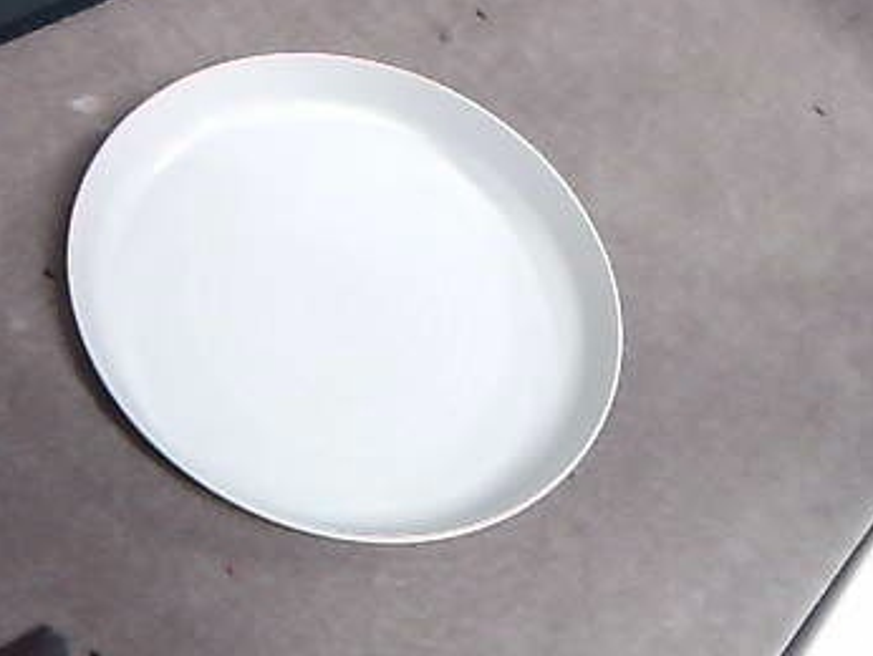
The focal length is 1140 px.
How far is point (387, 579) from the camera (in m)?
0.36
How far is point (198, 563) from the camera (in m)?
0.34
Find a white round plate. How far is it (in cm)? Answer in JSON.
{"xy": [344, 293], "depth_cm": 39.4}
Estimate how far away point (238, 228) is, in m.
0.39
